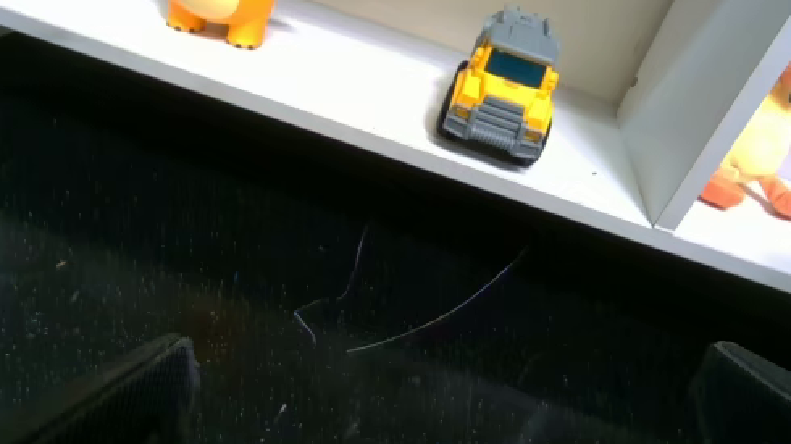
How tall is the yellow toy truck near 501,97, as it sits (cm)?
I'd say 7.0 centimeters.
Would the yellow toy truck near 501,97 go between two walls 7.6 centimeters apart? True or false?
True
